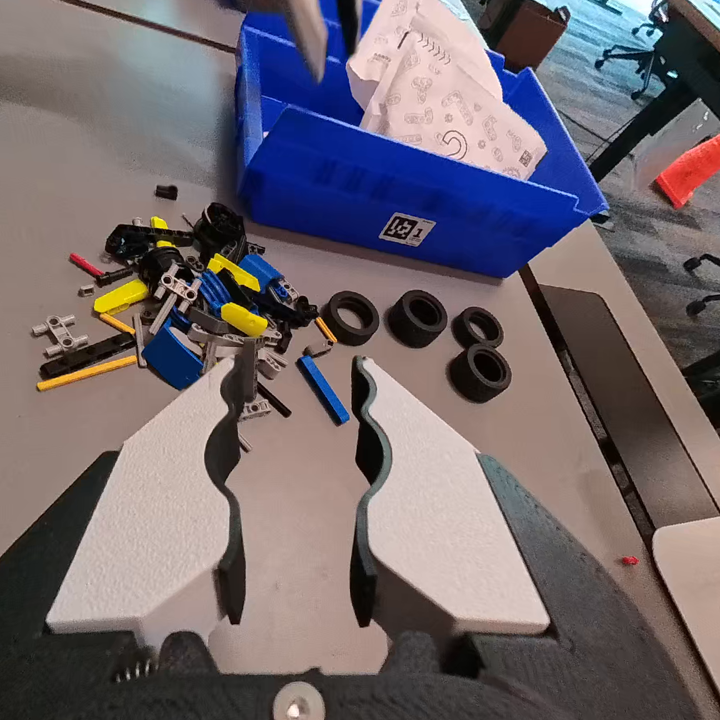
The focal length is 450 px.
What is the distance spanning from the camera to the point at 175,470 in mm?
82

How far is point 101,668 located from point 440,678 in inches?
1.66

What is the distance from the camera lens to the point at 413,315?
0.398 metres

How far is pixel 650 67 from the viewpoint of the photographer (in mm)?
4254

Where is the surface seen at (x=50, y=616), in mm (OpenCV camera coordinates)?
(-43, 36, 54)

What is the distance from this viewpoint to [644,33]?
17.484 ft

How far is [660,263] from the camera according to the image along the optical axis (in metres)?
2.586

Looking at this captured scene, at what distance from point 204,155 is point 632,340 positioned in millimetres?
474

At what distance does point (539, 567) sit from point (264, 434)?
222mm

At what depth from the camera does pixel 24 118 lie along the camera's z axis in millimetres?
322

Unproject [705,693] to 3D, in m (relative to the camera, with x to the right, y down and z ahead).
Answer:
(0.230, 0.229, 0.321)

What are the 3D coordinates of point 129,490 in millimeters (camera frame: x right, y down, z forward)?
(-43, 24, 76)

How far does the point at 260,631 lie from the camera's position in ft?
0.700

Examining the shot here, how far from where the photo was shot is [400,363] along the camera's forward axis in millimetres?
361

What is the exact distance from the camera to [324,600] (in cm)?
23.6
